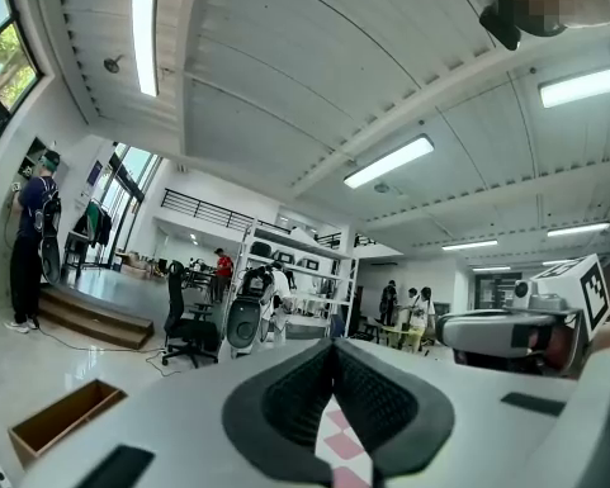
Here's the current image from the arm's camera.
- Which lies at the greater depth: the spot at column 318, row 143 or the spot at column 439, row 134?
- The spot at column 318, row 143
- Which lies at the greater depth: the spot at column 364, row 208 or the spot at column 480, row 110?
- The spot at column 364, row 208
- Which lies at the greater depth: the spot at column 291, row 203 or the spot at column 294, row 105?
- The spot at column 291, row 203
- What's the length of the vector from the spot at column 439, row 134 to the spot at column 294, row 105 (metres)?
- 1.58 metres
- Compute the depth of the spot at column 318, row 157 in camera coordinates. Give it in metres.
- 2.54 metres
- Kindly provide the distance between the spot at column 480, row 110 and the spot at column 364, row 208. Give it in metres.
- 2.63 metres
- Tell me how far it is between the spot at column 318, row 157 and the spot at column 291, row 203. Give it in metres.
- 1.28 metres
